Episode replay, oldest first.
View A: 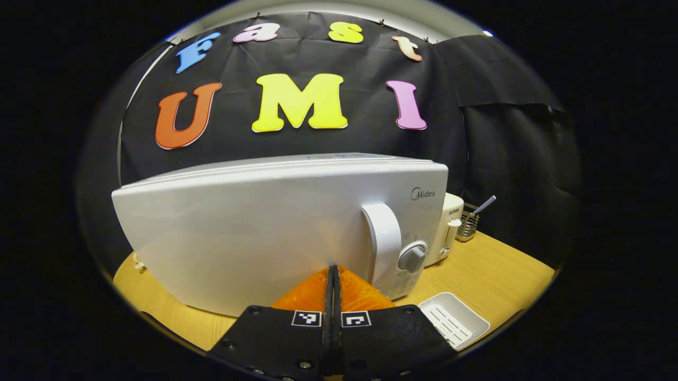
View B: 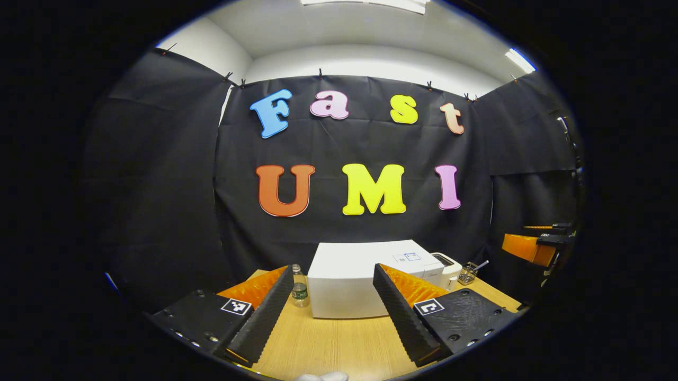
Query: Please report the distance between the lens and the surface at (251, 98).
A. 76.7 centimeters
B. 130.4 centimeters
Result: A. 76.7 centimeters
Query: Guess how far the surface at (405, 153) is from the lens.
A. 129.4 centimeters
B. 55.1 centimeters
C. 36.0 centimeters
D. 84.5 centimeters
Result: D. 84.5 centimeters
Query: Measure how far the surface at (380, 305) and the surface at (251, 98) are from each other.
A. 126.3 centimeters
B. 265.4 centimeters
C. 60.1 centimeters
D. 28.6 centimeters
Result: A. 126.3 centimeters
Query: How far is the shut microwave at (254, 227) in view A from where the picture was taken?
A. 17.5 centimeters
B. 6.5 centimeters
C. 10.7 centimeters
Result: C. 10.7 centimeters
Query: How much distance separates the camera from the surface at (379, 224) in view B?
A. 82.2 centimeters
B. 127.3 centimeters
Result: A. 82.2 centimeters
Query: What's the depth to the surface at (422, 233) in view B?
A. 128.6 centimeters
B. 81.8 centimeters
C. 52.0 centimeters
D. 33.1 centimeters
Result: B. 81.8 centimeters
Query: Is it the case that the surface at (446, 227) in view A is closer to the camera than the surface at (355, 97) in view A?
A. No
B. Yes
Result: B. Yes
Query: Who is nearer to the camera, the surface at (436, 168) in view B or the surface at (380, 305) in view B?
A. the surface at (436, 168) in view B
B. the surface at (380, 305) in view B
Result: B. the surface at (380, 305) in view B
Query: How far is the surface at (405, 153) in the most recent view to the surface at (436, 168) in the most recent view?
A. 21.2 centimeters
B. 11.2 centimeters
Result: A. 21.2 centimeters
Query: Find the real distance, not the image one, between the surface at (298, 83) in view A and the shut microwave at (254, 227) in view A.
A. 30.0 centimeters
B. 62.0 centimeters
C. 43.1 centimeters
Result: B. 62.0 centimeters
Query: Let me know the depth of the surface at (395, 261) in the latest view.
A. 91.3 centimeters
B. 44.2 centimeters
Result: B. 44.2 centimeters
